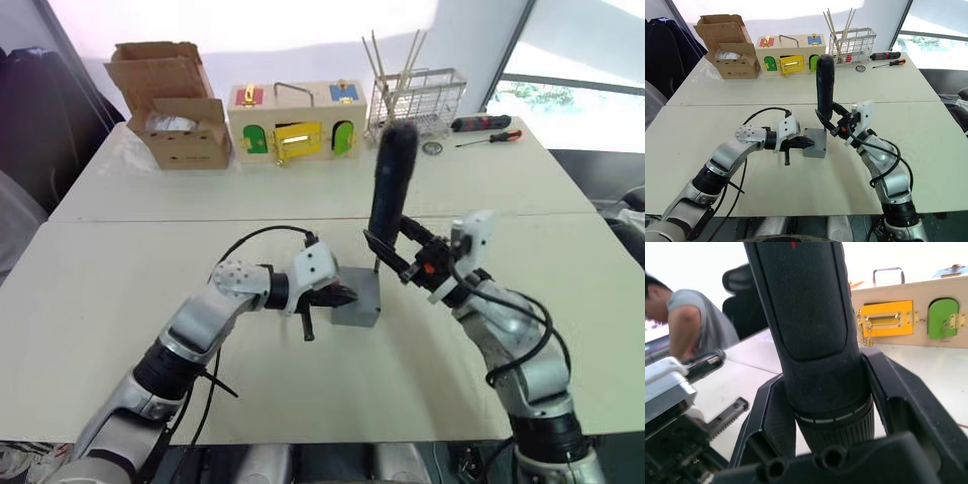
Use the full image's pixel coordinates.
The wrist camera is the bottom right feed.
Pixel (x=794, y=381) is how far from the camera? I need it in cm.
Its depth is about 7.5 centimeters.

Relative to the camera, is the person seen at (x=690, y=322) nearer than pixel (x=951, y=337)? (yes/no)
no

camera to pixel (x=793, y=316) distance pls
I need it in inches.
Somewhere near 2.5 inches.

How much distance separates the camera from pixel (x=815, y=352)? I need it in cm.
Looks like 6.8 centimeters.

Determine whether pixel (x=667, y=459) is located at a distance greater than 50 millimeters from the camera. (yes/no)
yes

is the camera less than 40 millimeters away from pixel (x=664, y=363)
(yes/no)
no

